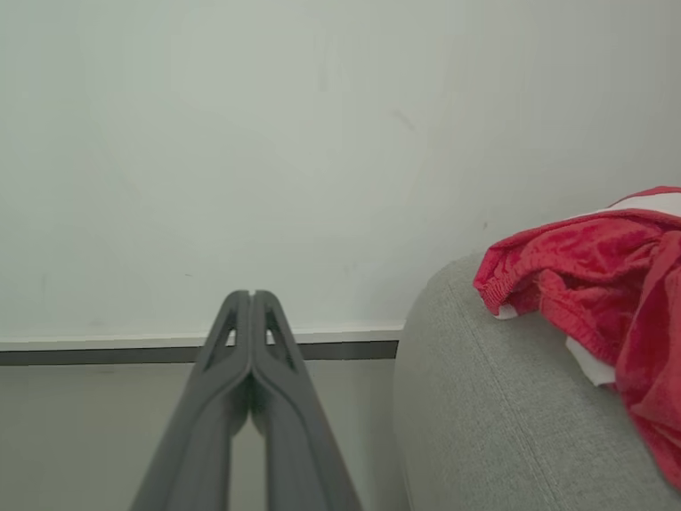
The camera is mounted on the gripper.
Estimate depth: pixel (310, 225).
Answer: Approximately 69.2 cm.
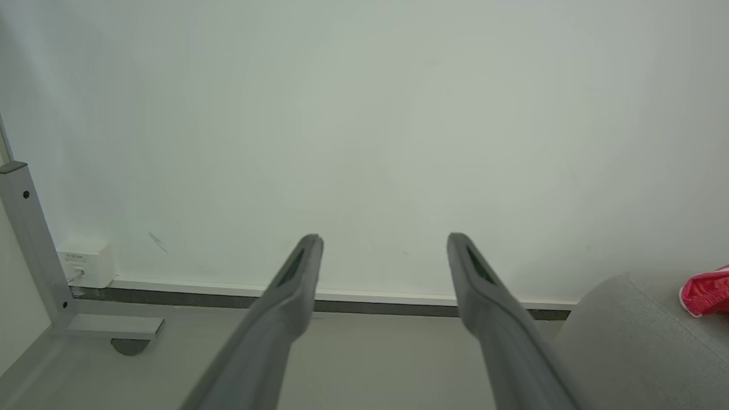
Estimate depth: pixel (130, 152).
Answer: Approximately 59.8 cm.
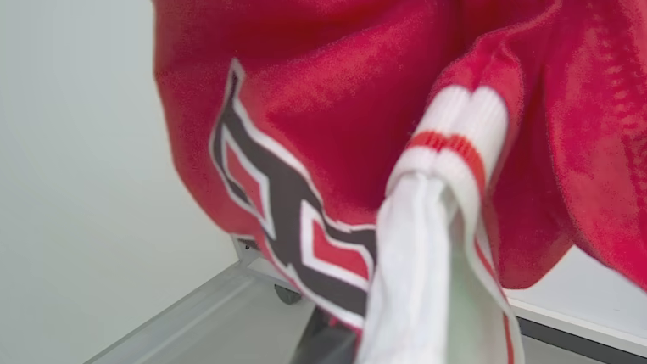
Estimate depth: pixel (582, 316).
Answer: Approximately 60.6 cm.
